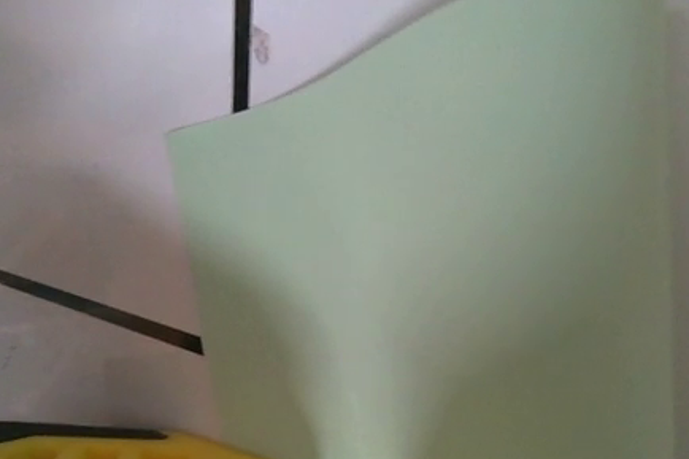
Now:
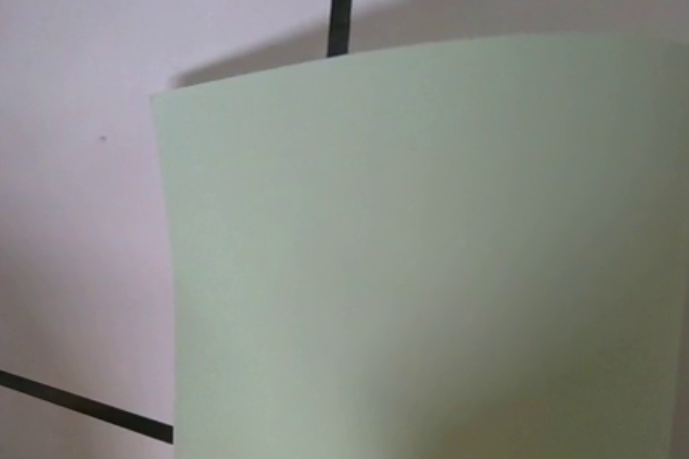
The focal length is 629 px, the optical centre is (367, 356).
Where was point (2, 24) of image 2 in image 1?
out of view
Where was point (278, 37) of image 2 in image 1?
out of view
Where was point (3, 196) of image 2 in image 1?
[286, 123]
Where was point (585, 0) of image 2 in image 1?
out of view
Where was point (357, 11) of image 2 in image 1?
out of view
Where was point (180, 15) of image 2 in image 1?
out of view
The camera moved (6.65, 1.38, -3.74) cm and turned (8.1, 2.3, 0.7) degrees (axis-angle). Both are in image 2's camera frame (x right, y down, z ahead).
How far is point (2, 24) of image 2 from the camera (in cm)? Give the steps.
In image 1: out of view, so can't triangulate
Estimated depth: about 13.7 cm
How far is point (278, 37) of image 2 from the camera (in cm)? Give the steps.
In image 1: out of view, so can't triangulate
Estimated depth: about 10.3 cm
